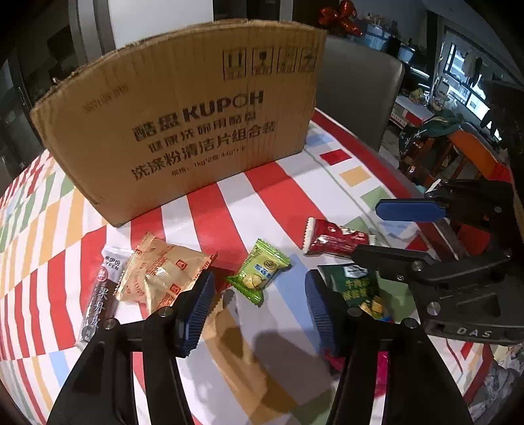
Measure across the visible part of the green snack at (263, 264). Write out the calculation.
Physical span ~ 4.3 cm
Edge pixels: (241, 293), (276, 248)
Span in the image = sqrt((276 - 241)**2 + (293 - 248)**2) = 57 px
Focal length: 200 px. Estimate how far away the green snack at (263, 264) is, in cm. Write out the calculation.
Distance = focal length * physical span / span in the image = 200 * 4.3 / 57 = 15.1 cm
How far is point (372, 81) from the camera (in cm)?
41.3
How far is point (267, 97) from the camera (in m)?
0.141
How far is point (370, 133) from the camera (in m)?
0.505
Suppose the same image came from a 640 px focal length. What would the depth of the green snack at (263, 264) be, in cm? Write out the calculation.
Distance = focal length * physical span / span in the image = 640 * 4.3 / 57 = 48.3 cm
